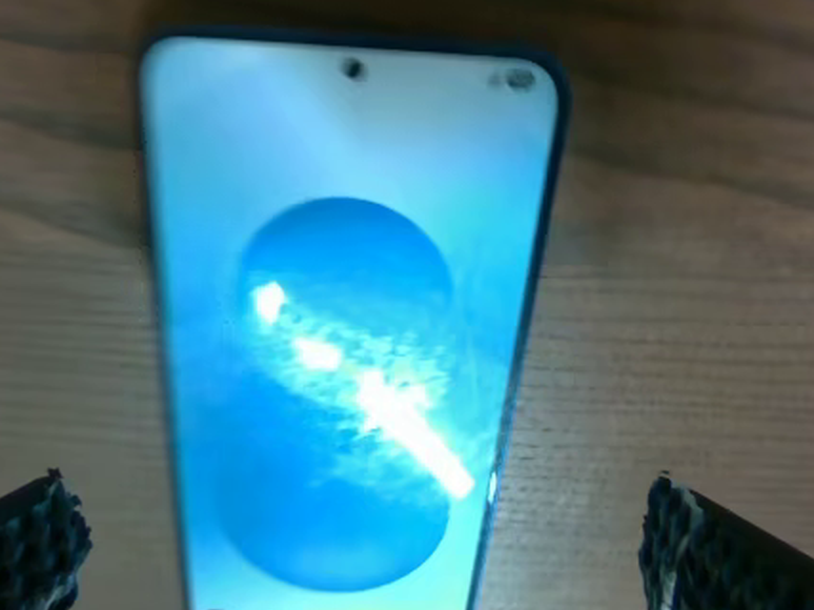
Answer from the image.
Prompt: What's the distance to the phone @ (353, 153) from the camera position? Round it. Answer in a sentence.
Response: From the lens, the phone @ (353, 153) is about 11cm away.

Prompt: Is the gripper lined up with the phone @ (353, 153) to within 3cm?
Response: No

